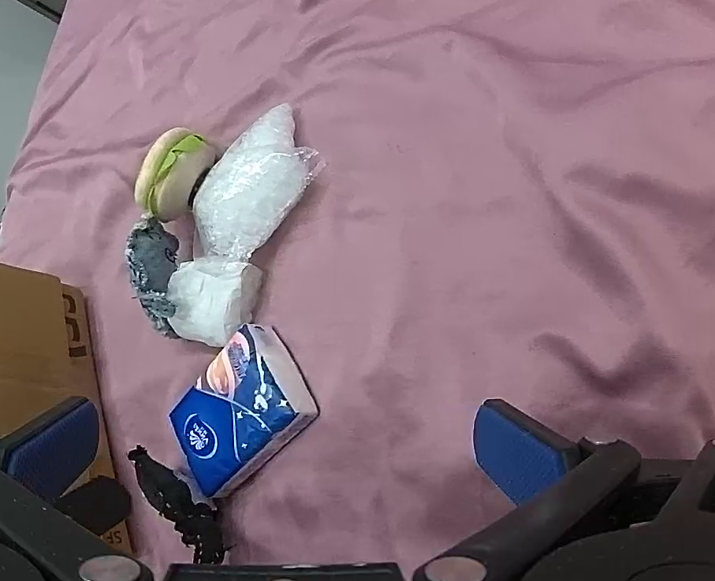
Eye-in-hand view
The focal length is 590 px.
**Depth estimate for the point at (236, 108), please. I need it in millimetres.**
Estimated at 326 millimetres.

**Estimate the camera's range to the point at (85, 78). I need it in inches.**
Approximately 18.2 inches.

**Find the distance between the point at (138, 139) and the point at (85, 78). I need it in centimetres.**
Somewhere around 15.0 centimetres.

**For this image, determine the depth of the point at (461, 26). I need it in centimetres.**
About 25.1 centimetres from the camera.

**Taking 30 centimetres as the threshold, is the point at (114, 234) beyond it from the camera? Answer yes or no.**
Yes

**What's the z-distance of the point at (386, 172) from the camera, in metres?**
Close to 0.255 metres.

